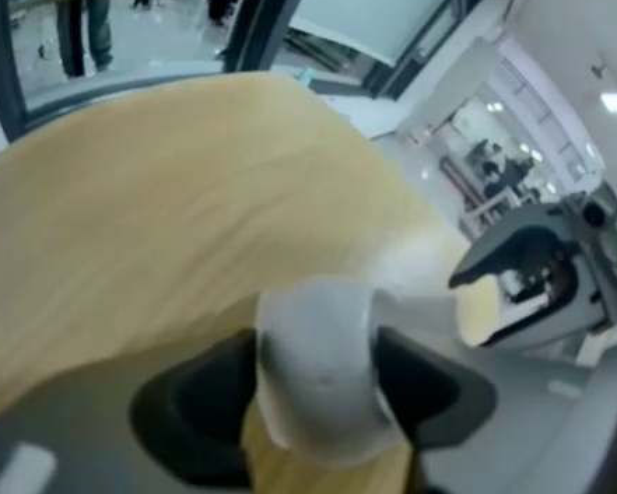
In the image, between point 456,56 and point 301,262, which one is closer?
point 301,262

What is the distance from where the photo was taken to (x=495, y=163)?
8.737 ft

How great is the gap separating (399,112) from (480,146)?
1834mm

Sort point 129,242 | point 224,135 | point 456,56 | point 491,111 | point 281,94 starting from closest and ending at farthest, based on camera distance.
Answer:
point 129,242, point 224,135, point 281,94, point 456,56, point 491,111

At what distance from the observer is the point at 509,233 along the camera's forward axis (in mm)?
139

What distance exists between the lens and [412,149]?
2.475 meters

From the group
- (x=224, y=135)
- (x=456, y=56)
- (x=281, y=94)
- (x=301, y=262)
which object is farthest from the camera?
(x=456, y=56)

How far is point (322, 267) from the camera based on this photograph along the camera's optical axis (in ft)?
0.572

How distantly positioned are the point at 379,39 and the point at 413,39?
603mm

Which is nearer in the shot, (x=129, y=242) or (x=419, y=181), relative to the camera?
(x=129, y=242)

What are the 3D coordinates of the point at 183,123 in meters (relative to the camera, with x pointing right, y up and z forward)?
(-0.125, 0.119, 0.172)

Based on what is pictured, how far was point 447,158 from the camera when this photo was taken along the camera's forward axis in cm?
306.7

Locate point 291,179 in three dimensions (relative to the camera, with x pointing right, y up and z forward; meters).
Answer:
(-0.017, 0.067, 0.204)

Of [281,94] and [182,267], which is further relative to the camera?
[281,94]

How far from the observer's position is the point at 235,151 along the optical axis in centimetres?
18.7

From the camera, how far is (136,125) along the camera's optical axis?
0.147 meters

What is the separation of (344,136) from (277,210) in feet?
0.644

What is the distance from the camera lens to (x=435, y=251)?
268mm

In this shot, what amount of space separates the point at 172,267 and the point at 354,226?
0.548 feet

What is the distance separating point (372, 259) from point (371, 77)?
2.396m

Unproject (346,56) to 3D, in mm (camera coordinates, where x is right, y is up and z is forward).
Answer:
(322, 1681, 1431)

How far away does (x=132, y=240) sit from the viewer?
0.116 meters

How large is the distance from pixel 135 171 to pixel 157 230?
5.8 centimetres
